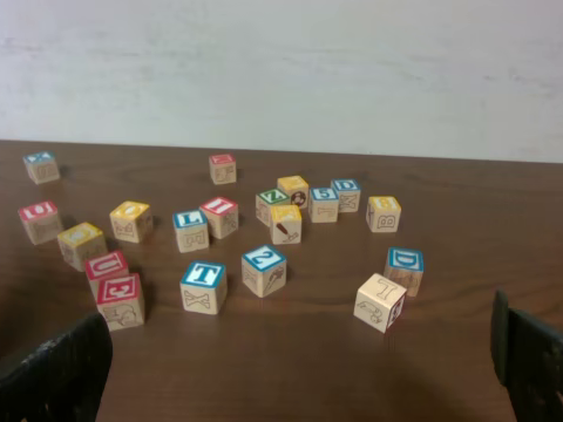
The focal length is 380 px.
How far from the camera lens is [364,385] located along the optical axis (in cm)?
26.9

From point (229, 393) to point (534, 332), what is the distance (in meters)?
0.227

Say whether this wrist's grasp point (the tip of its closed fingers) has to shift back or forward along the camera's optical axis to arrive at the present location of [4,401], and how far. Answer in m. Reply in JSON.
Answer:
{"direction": "back", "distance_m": 0.031}

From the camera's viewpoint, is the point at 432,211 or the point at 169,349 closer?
the point at 169,349

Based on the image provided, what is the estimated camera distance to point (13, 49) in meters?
0.559

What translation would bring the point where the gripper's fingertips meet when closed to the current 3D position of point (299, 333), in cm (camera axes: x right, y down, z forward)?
(1.1, 6.4, 21.2)

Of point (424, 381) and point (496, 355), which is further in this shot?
point (424, 381)

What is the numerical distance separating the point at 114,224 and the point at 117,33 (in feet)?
1.008

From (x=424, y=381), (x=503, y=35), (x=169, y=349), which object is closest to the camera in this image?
(x=424, y=381)

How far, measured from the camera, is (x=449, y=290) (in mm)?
354

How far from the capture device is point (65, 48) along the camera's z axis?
0.555 m

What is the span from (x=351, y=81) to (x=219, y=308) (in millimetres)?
398

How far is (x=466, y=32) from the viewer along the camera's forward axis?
1.726 feet

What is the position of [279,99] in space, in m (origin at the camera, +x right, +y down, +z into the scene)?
(-0.002, -0.171, 0.581)

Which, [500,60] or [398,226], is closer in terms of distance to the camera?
[398,226]

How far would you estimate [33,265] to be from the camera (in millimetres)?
370

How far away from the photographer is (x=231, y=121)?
23.67 inches

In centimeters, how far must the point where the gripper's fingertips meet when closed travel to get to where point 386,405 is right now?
20.0

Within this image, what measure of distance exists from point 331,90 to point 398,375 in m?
0.424

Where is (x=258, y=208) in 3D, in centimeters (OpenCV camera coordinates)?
(-2.5, -0.3, 43.5)

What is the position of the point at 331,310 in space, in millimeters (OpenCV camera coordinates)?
(44, 86, 330)

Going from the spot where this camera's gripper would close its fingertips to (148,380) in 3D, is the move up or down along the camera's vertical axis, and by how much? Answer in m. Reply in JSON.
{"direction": "down", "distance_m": 0.084}

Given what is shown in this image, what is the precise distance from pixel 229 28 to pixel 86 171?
0.927 feet

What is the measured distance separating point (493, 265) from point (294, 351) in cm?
23.6

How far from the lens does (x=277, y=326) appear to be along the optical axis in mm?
312

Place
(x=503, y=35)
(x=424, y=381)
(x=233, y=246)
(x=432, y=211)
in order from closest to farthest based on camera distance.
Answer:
(x=424, y=381), (x=233, y=246), (x=432, y=211), (x=503, y=35)

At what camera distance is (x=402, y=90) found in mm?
569
